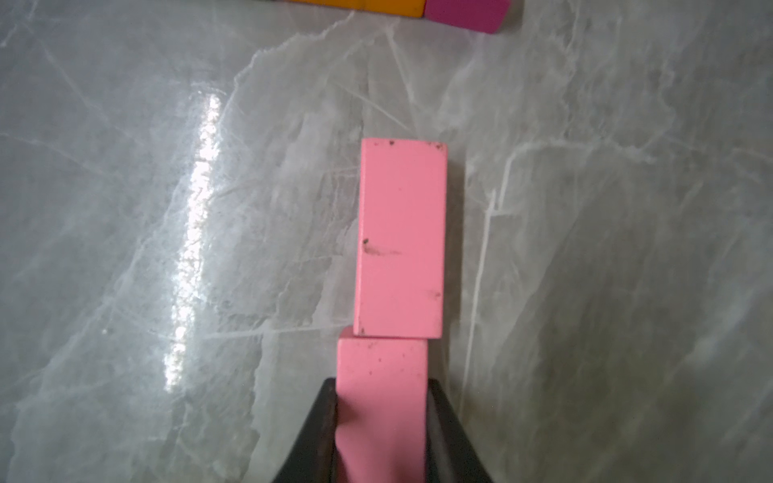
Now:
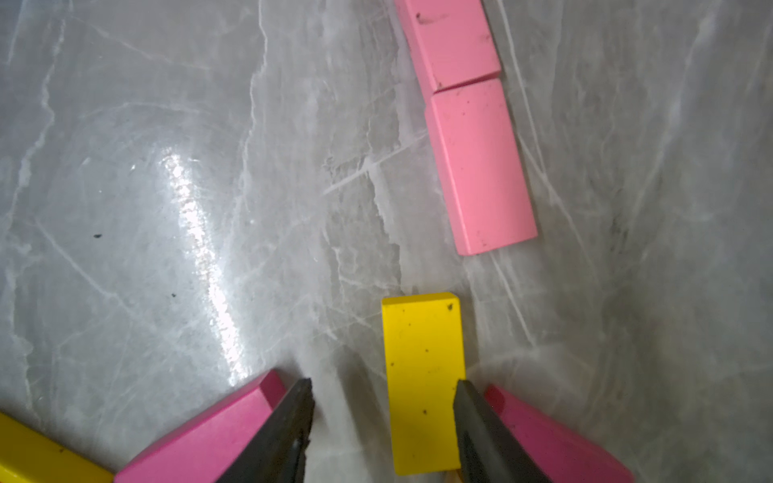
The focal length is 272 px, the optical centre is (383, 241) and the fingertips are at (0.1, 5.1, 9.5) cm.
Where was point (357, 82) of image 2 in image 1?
[295, 233]
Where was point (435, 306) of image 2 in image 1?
out of view
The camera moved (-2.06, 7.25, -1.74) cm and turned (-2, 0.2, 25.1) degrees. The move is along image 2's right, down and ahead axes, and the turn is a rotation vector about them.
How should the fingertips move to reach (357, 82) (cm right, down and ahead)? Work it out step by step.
In image 1: (295, 233)
Lens distortion: small
Without the rotation = (295, 233) rotated by (2, -0.2, -25.1) degrees = (297, 262)
Parallax in y = 262 − 82 = 180 px
Pixels from centre = 262 − 241 = 21 px
Depth = (focal length × move down − pixels from centre × move ahead) ÷ parallax = (272 × 7.25 − 21 × (-1.74)) ÷ 180 = (1972 − (-36.54)) ÷ 180 = 2008.54 ÷ 180 = 11.2 cm
Right of the camera ≈ -1.1 cm
Down from the camera ≈ -6.1 cm
From the fingertips = (right, down, depth) − fingertips = (-1.1, -6.1, 11.2) − (0.1, 5.1, 9.5) = (-1.2, -11.2, 1.7) cm
Would closing now pinch that exact spot? no
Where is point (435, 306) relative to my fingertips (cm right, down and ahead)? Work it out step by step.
In image 1: out of view, so can't triangulate
Depth by eye ≈ 10.2 cm
Right of the camera = (x − centre x) × depth ÷ focal length = (435 − 383) × 10.2 ÷ 272 = 1.9 cm
Down from the camera = (y − centre y) × depth ÷ focal length = (306 − 241) × 10.2 ÷ 272 = 2.4 cm
From the fingertips = (right, down, depth) − fingertips = (1.9, 2.4, 10.2) − (0.1, 5.1, 9.5) = (1.8, -2.7, 0.7) cm
Would closing now pinch that exact spot? no
